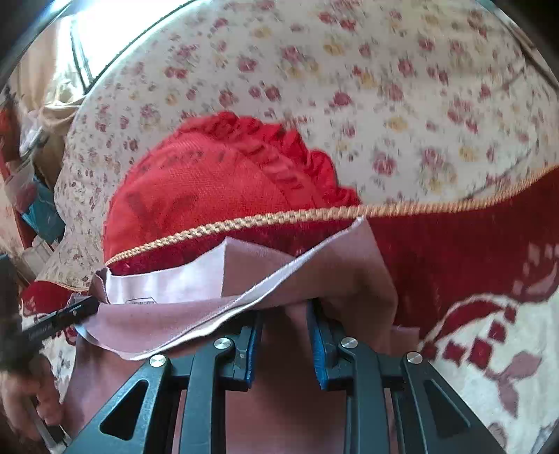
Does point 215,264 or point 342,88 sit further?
point 342,88

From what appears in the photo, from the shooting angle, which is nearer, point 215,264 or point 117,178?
point 215,264

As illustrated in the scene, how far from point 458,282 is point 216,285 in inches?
8.29

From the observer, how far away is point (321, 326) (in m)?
0.093

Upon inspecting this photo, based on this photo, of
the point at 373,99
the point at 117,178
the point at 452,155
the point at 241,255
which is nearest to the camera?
the point at 241,255

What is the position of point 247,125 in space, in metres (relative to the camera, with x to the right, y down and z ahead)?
(-0.041, -0.153, 0.237)

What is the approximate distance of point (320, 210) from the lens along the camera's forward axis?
0.547 feet

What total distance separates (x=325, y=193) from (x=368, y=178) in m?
0.059

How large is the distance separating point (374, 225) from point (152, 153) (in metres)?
0.266

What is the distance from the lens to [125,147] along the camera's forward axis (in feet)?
0.990

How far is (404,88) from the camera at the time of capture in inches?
7.77

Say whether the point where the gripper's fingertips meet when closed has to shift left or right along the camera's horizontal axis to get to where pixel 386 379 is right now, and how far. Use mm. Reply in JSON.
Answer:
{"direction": "right", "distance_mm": 39}

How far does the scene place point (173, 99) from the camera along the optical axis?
0.255 meters

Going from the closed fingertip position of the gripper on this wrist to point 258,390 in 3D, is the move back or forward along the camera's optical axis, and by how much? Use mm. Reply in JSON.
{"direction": "back", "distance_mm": 20}

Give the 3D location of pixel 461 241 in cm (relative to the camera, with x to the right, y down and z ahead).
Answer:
(17.8, -0.6, 15.9)

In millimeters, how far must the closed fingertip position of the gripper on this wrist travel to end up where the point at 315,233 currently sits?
61

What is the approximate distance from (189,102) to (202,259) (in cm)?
26.8

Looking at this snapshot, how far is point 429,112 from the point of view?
0.188 metres

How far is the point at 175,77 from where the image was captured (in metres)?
0.236

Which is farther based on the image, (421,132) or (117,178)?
(117,178)

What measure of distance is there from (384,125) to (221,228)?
0.723 feet

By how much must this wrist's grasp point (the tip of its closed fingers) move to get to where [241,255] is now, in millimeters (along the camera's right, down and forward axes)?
(-27, -31, 11)

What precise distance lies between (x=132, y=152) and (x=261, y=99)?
255mm

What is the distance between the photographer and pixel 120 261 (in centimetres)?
18.9

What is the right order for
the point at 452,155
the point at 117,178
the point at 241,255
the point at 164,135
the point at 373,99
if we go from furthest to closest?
1. the point at 117,178
2. the point at 164,135
3. the point at 373,99
4. the point at 452,155
5. the point at 241,255

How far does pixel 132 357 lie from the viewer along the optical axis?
121 mm

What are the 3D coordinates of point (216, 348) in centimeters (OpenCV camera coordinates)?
(-2.5, 3.9, 7.5)
